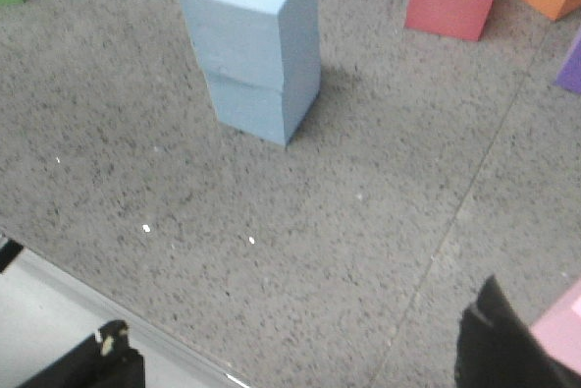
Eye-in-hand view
To bring the tool in line with the pink cube @ 569,331, nudge it right.
To be level with the pink cube @ 569,331, the gripper must still advance 0.110 m.
